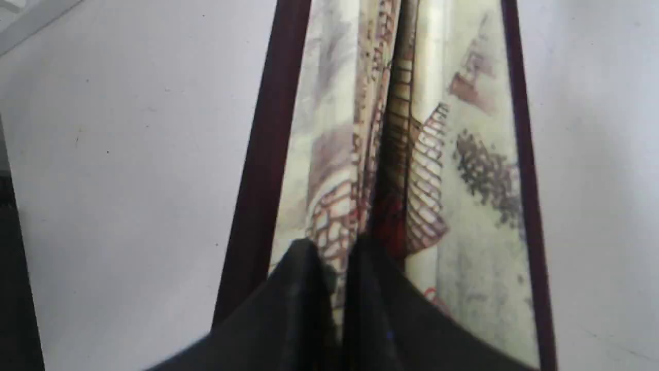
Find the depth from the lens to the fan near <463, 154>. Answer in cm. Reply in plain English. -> The camera sees the fan near <463, 154> at a depth of 12.3 centimetres.
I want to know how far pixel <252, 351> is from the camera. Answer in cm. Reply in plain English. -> Along the camera's viewing axis, pixel <252, 351> is 6.5 centimetres out.
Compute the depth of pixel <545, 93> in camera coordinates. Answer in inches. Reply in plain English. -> In this image, the depth of pixel <545, 93> is roughly 8.3 inches.
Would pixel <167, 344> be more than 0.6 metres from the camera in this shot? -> no
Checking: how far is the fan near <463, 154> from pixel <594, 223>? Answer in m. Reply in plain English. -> The straight-line distance between the fan near <463, 154> and pixel <594, 223> is 0.099 metres.
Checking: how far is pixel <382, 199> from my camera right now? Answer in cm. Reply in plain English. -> Pixel <382, 199> appears at a camera distance of 12.8 centimetres.
